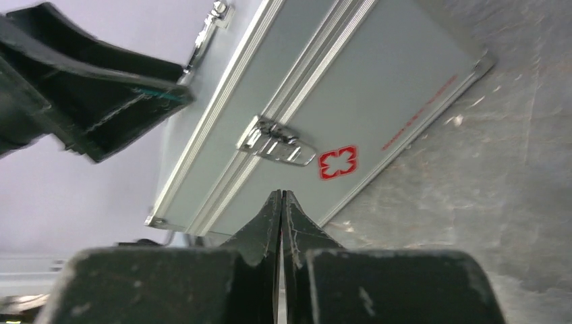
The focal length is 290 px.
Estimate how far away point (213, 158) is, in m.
0.207
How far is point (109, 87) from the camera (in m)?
0.199
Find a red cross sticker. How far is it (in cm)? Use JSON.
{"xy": [337, 162], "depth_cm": 23.7}
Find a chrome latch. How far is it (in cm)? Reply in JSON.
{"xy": [276, 142], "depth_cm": 19.8}
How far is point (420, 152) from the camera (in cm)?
23.0
